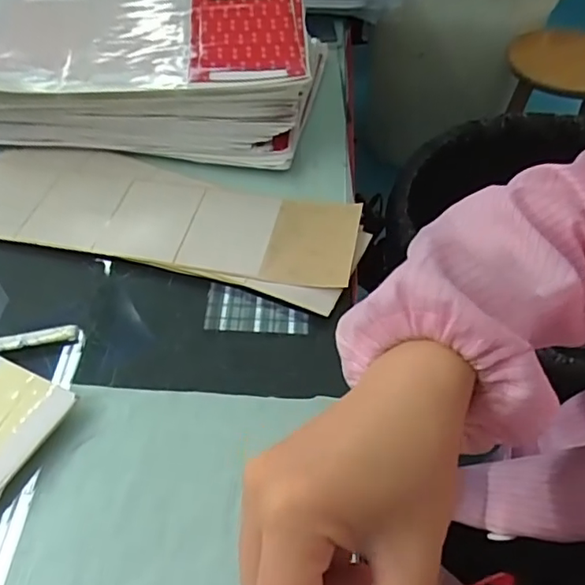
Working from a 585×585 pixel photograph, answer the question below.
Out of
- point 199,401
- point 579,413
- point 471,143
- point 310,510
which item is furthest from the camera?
point 471,143

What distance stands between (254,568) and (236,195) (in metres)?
0.35

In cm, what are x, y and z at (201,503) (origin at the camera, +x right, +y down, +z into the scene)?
(-5.2, 12.1, 32.1)

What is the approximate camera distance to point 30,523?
31.5 cm

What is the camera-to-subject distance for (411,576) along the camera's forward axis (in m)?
0.19

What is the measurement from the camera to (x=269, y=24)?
1.845 feet

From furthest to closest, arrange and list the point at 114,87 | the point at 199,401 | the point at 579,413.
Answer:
the point at 114,87
the point at 579,413
the point at 199,401

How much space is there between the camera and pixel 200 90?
479 mm

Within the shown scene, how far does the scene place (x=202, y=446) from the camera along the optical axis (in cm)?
34.5

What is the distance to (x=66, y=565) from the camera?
11.82 inches

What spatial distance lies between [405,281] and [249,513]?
0.11m

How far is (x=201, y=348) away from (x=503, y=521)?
0.23m

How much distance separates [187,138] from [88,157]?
0.10 metres

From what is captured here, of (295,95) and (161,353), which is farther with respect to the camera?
(295,95)

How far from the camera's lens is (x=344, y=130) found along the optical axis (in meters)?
0.57

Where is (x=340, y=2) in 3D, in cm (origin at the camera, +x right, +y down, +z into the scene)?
(5.8, -34.9, 70.3)

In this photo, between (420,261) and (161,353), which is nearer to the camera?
(420,261)

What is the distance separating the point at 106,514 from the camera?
318mm

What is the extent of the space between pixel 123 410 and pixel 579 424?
0.32m

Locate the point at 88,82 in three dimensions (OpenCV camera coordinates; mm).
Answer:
(-170, -174, 474)

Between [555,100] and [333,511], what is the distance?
1.50m

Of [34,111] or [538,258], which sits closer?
[538,258]

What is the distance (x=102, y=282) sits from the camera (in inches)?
16.85
